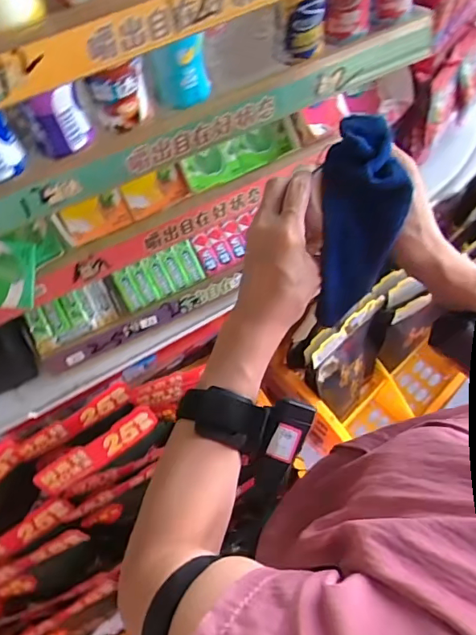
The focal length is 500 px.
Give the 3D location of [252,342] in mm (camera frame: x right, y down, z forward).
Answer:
(10, 18, 369)

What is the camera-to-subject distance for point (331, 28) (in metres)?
0.468

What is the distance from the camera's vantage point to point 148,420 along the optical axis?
656 mm

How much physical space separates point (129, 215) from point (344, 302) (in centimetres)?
25.2

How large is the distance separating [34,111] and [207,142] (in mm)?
147

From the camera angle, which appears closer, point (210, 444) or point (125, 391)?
point (210, 444)

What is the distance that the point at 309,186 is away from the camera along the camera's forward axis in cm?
37.1

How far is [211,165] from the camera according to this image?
549mm

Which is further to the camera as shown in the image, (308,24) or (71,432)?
(71,432)

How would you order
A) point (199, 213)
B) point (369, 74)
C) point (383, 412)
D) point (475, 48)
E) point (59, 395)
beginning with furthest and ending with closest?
1. point (383, 412)
2. point (475, 48)
3. point (59, 395)
4. point (199, 213)
5. point (369, 74)

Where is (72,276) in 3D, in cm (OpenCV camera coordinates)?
(-17.7, -4.3, 53.0)

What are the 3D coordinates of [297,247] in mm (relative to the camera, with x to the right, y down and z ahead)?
(43, -51, 358)

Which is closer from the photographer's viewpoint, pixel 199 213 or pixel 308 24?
pixel 308 24

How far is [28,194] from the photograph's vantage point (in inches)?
16.10

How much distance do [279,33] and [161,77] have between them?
4.90 inches

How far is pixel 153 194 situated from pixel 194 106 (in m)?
0.118

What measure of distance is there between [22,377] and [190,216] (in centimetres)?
29.0

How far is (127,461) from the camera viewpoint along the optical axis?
2.257 ft

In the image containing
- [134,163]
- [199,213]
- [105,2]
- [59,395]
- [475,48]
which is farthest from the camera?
[475,48]

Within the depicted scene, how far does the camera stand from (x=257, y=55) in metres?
0.570

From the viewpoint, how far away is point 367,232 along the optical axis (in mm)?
373

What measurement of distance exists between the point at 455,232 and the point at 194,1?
0.675 m

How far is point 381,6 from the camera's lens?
0.474m
